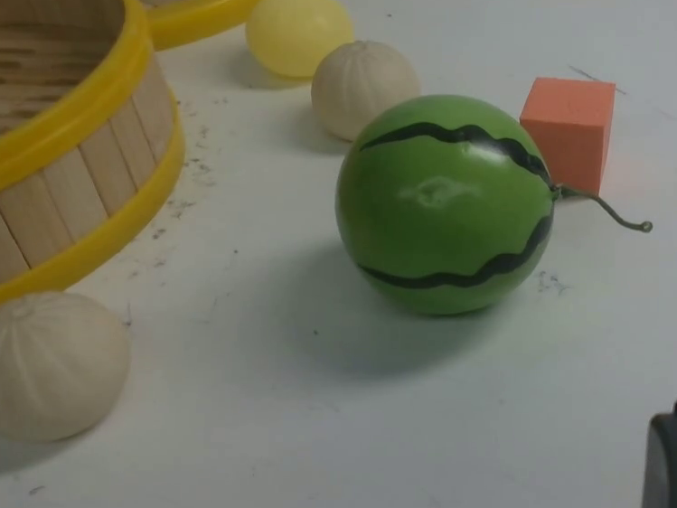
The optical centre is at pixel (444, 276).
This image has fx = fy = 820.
<question>What is the camera-relative position of the green ball, in metres, with the axes x right, y down, z forward?</question>
<answer>[0.000, -0.025, 0.247]</answer>
